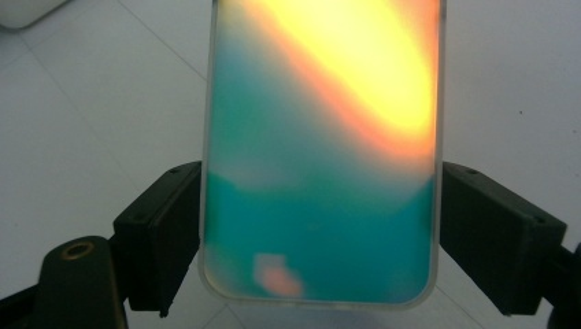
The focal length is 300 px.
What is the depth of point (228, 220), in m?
0.08
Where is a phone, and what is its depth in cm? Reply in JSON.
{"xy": [321, 174], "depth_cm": 8.1}
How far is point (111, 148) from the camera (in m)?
0.23
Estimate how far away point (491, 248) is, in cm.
7.1
